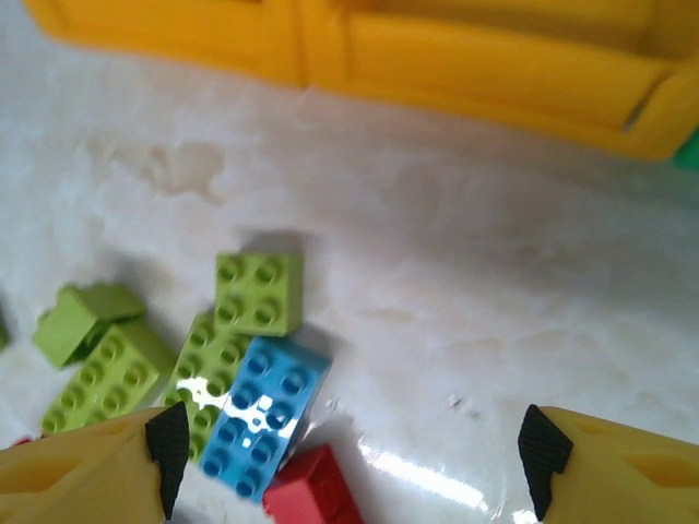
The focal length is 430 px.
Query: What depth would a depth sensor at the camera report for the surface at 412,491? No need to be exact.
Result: 0.18 m.
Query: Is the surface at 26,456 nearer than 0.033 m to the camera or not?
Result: No.
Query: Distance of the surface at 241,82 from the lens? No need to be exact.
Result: 0.19 m.
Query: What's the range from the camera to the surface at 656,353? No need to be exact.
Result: 0.16 m.
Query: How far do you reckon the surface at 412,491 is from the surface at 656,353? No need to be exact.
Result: 0.11 m.
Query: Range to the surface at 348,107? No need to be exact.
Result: 0.18 m.
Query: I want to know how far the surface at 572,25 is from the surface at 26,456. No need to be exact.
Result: 0.20 m.
